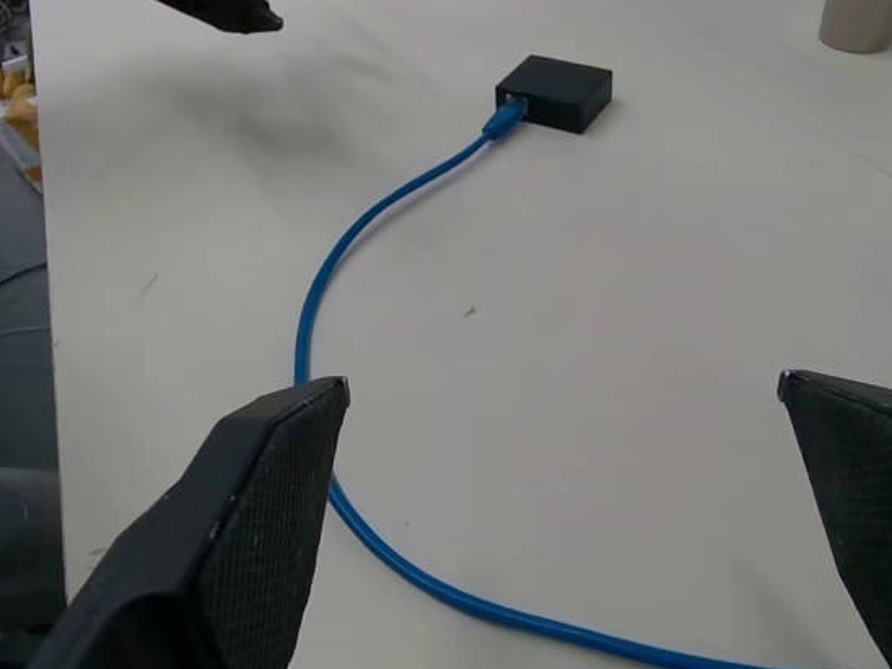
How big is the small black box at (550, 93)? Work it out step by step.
Physical span ≈ 6.1 cm
Endpoints: (499, 83), (606, 104)
Span in pixels = √((606 - 499)² + (104 - 83)²) = 109 px
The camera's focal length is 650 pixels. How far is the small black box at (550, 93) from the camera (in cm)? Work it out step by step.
Distance from the camera = focal length × physical span / span in pixels = 650 × 6.1 / 109 = 36.4 cm
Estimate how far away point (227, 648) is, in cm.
6.0
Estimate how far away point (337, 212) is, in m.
0.32
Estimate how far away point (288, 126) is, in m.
0.38
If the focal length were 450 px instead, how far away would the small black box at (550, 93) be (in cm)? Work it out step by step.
Distance from the camera = focal length × physical span / span in pixels = 450 × 6.1 / 109 = 25.2 cm
